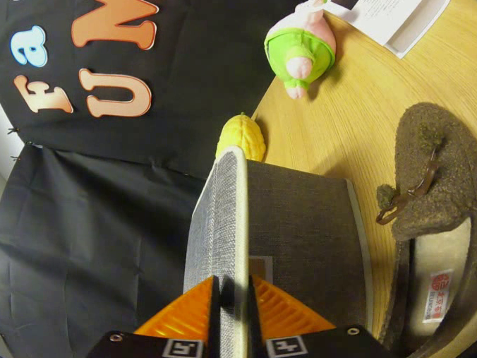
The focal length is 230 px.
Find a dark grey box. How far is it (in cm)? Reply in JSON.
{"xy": [305, 236], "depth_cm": 20.3}
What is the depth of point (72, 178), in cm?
102.1
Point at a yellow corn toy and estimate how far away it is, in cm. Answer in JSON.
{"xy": [242, 137], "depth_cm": 54.2}
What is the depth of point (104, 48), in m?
0.552
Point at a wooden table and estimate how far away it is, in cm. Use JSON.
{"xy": [372, 109], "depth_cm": 24.5}
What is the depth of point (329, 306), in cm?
17.1
